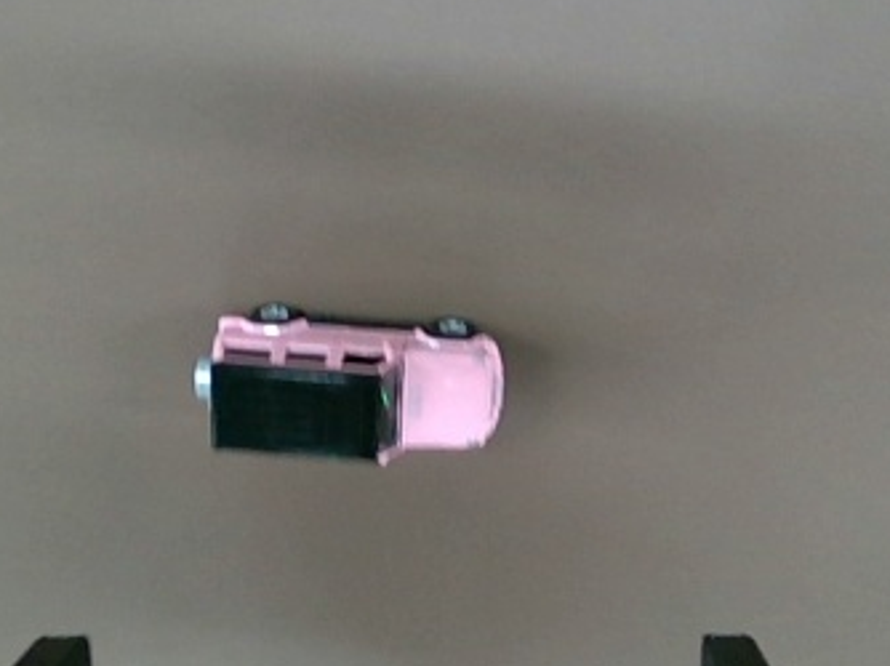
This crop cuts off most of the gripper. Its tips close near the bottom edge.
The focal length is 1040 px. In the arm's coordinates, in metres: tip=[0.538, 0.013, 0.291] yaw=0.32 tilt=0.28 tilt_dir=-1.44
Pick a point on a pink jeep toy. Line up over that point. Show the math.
Pink jeep toy: pixel (299, 382)
Spot straight below the gripper: (476, 165)
Gap right in the picture: about -0.071 m
Gap up in the picture: about -0.078 m
Picture right, in the arm's axes = (cos(yaw), sin(yaw)) = (cos(0.32), sin(0.32)) = (0.949, 0.315)
Picture up, in the arm's axes = (-sin(yaw), cos(yaw)) = (-0.315, 0.949)
Move = gap right * picture right + gap up * picture up = -0.071 * (0.949, 0.315) + (-0.078) * (-0.315, 0.949) = (-0.043, -0.096) m
Target = tip + move = (0.538, 0.013) + (-0.043, -0.096) = (0.495, -0.083) m
Length of the move = sqrt((-0.043)^2 + (-0.096)^2) = 0.105 m
Lined up before the move (within 0.02 m)? 0.105 >= 0.02, so no
